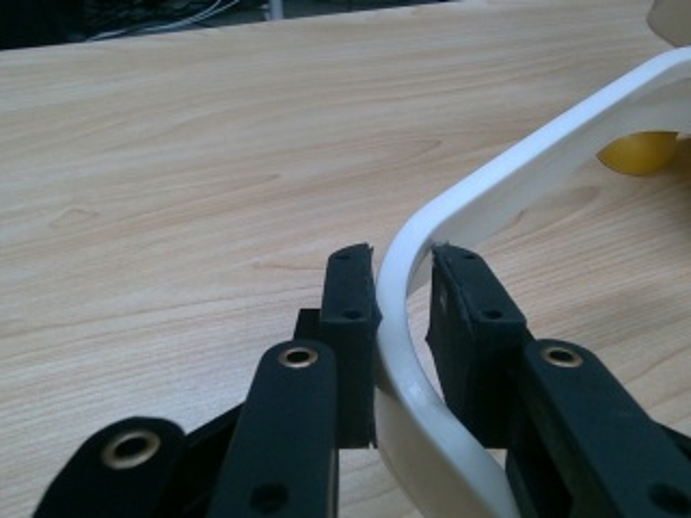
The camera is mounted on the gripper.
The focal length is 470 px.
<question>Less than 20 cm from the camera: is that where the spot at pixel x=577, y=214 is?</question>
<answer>no</answer>
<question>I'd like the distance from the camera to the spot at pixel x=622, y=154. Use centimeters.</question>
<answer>The depth is 26.1 cm.</answer>
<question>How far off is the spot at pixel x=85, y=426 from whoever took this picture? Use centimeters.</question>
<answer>The camera is 16.9 cm from the spot at pixel x=85, y=426.</answer>
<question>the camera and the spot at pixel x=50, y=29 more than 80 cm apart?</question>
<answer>yes</answer>
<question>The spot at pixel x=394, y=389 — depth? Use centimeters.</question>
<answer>8.2 cm.</answer>
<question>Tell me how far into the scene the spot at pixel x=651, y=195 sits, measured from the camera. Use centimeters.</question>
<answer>Close to 25.5 cm.</answer>
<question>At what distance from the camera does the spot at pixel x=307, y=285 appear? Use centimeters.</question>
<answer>Estimated at 21.1 cm.</answer>
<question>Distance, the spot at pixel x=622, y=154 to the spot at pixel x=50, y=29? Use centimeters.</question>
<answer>~134.4 cm</answer>
